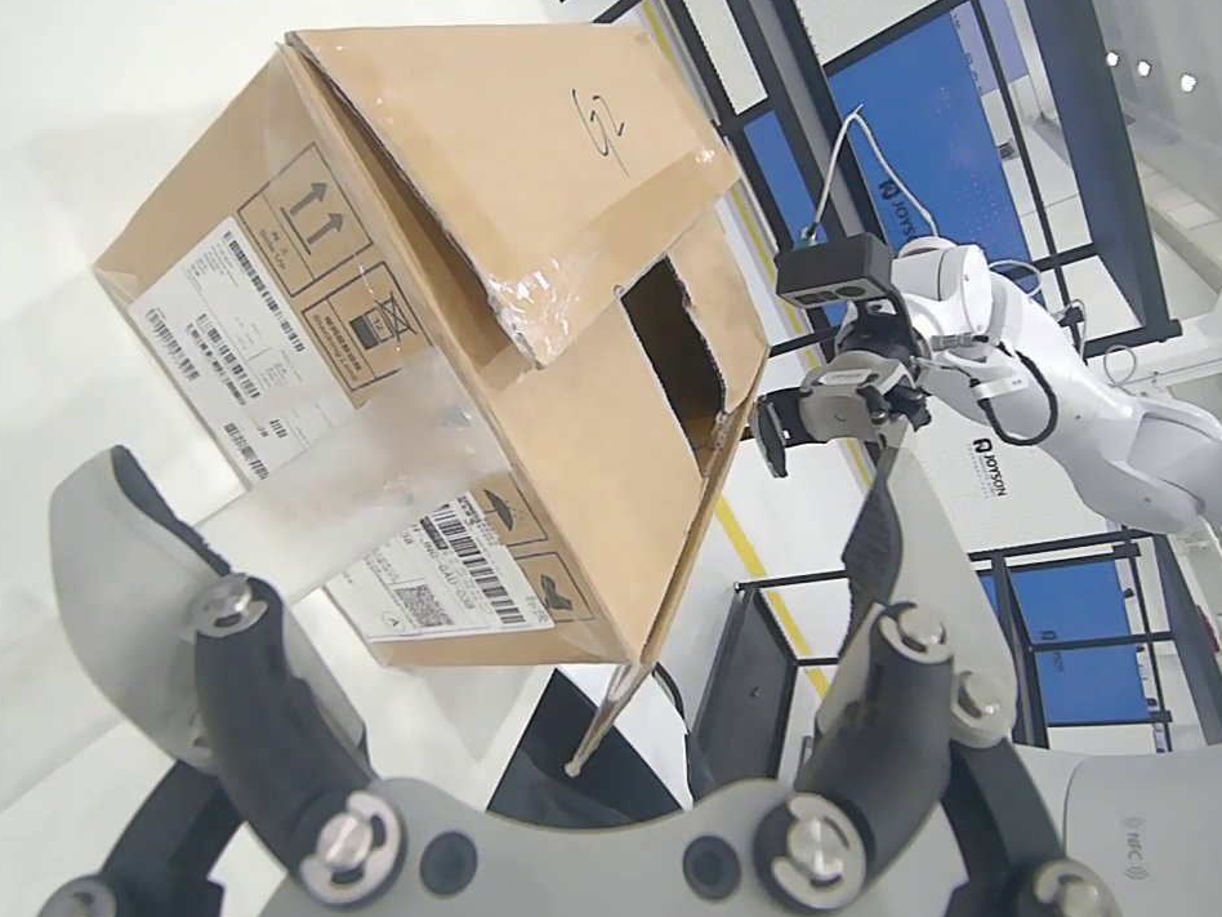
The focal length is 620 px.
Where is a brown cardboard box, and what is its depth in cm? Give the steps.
Position in the image: (502, 197)
Endpoints: (287, 39), (683, 578)
Size in the image = √((683 - 287)² + (578 - 39)²) = 669 px
Actual size ≈ 23.8 cm
Distance from the camera = focal length · actual size / size in the image = 620 · 23.8 / 669 = 22.1 cm
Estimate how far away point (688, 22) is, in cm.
275.1
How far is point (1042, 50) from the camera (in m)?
0.865
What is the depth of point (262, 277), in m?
0.211
